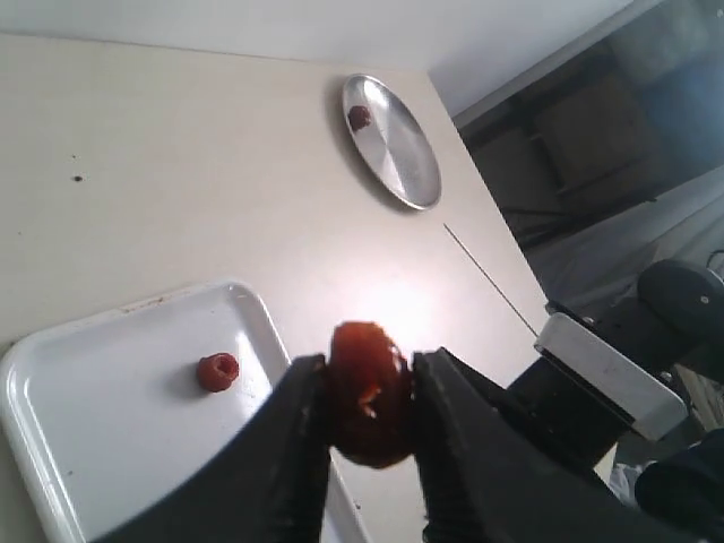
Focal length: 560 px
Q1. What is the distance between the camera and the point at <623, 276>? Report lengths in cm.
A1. 208.6

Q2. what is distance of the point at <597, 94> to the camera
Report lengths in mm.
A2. 3158

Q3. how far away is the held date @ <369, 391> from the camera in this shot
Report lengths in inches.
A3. 4.4

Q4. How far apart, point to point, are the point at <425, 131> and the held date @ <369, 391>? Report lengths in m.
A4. 0.799

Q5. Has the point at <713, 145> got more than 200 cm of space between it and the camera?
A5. Yes

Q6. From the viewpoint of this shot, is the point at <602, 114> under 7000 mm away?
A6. Yes

